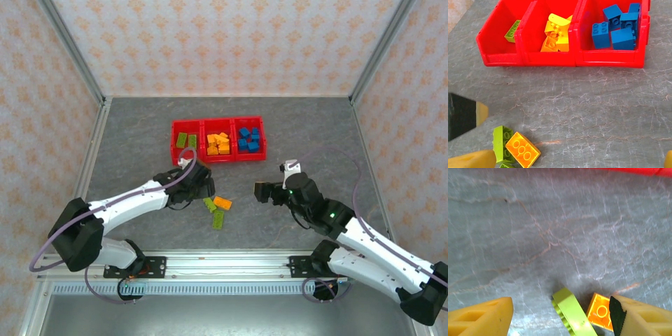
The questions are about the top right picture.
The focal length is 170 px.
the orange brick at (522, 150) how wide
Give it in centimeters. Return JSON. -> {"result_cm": 3.5}
